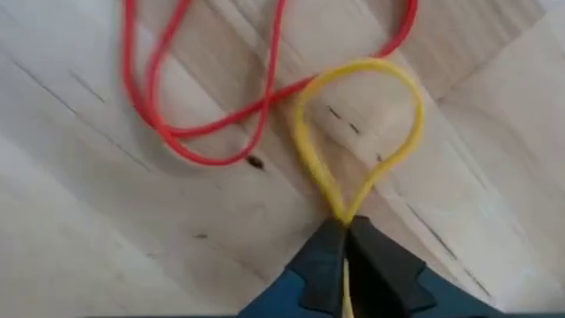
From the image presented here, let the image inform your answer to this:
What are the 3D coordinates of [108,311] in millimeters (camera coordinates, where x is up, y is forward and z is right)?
(-44, 115, -50)

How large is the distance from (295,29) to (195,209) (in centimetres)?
5.5

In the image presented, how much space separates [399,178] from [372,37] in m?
0.040

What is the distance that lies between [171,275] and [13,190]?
46 mm

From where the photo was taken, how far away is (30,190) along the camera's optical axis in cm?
10.5

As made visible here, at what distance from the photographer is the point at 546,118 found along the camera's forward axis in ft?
0.355

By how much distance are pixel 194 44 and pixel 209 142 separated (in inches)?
0.97

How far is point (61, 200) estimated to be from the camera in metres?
0.106

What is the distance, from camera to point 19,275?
110mm

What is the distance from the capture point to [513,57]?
10.3cm

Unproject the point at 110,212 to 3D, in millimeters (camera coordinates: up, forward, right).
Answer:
(-14, 107, -46)

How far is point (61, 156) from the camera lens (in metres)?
0.103

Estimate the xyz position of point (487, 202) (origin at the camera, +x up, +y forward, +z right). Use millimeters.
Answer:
(-13, 114, 63)

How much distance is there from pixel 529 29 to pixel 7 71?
133mm

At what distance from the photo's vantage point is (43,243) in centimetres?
10.9

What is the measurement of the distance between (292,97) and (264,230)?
0.038 meters

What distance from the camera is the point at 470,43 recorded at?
10.2 centimetres

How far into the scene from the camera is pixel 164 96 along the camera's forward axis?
3.96 inches
